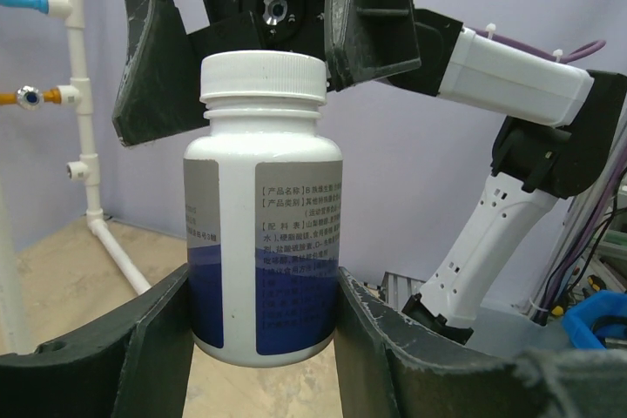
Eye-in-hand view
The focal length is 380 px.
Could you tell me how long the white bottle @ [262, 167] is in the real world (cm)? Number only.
8.8
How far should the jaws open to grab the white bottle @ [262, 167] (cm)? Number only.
4.6
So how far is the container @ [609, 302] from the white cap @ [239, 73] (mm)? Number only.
842
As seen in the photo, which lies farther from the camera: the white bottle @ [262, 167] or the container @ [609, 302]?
container
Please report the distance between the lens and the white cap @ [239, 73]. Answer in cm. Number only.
9.8
